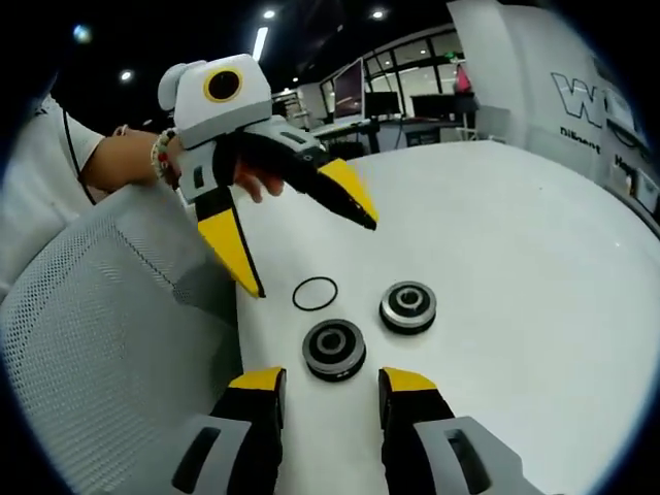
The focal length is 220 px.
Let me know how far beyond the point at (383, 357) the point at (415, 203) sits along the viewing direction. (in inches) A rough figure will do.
7 inches farther.
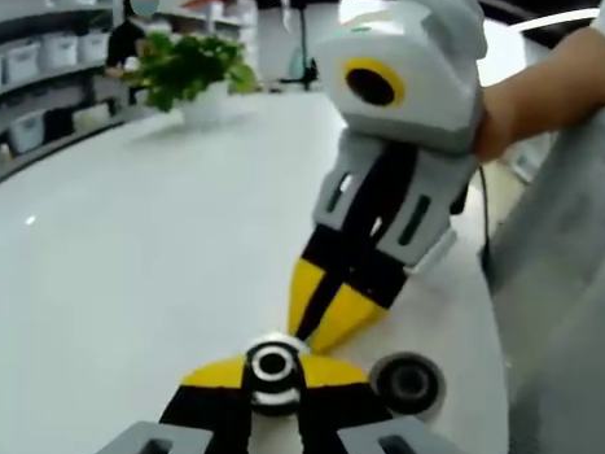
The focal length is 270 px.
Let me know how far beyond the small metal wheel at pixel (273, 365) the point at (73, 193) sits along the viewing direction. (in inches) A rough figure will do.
9 inches farther.
